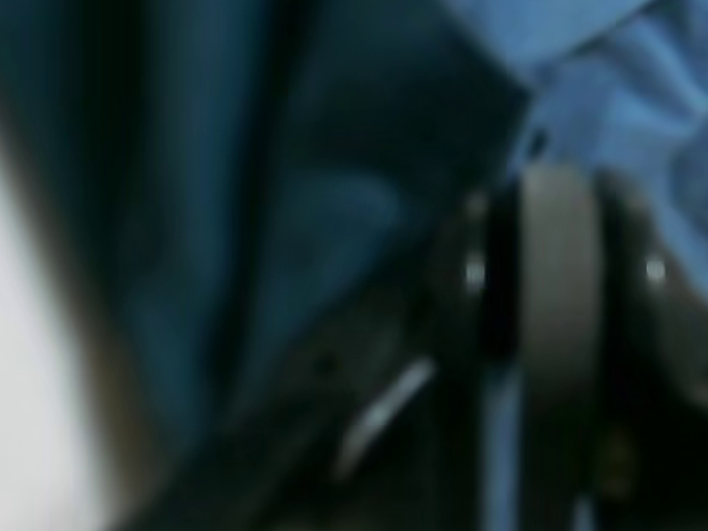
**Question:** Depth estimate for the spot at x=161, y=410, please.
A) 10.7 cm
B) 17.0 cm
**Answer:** B)

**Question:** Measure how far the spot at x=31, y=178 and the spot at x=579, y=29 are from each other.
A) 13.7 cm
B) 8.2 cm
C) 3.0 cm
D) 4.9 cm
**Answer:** A)

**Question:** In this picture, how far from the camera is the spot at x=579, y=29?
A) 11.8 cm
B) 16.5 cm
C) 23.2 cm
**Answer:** C)

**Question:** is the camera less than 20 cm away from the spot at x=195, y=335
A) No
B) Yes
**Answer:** B)

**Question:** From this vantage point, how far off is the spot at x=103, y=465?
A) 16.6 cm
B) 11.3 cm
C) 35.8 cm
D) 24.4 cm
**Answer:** A)

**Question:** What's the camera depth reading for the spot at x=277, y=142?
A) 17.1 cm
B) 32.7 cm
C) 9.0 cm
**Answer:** A)

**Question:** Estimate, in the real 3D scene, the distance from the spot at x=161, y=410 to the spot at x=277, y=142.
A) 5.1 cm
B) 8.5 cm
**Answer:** A)

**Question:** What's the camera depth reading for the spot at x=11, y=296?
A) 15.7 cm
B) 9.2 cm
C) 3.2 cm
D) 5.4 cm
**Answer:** A)

